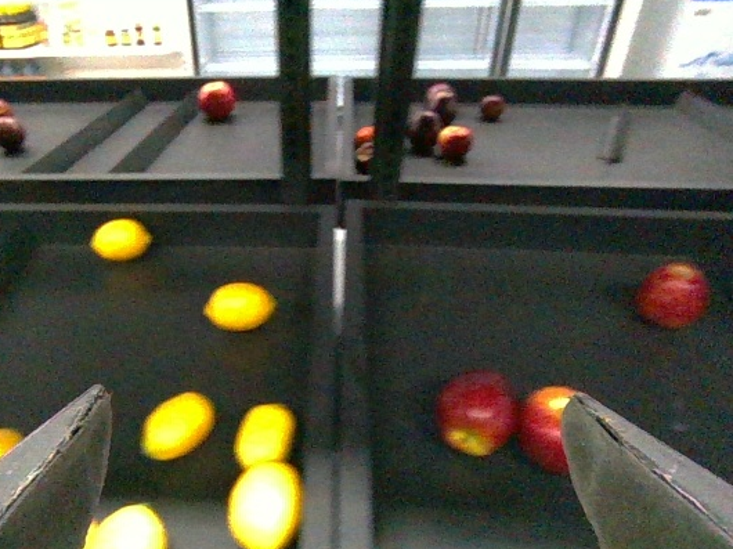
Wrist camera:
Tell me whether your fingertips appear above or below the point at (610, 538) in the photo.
above
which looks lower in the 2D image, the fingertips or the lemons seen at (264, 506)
the lemons seen at (264, 506)
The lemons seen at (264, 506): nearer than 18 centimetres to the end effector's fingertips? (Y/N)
N
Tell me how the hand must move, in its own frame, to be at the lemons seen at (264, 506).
left: 3.1 centimetres; down: 32.4 centimetres; forward: 23.4 centimetres
